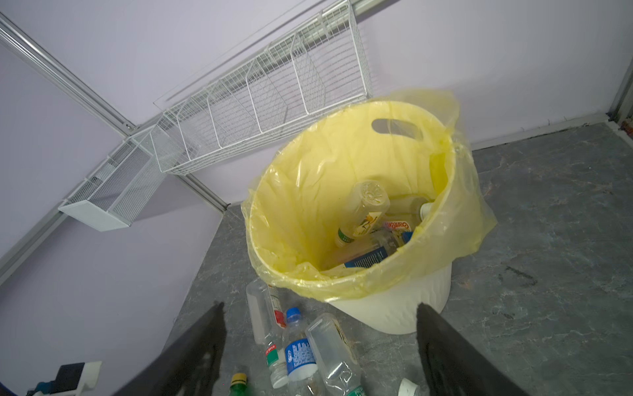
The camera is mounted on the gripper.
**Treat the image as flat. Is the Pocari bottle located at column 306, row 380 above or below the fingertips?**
below

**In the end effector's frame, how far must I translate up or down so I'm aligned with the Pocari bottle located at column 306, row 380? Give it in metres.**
down 0.405 m

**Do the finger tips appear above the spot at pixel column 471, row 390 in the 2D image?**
yes

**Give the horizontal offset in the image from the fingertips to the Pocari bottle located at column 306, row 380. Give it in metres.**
left 0.023 m

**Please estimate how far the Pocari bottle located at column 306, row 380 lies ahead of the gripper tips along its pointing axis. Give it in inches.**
6.5 in

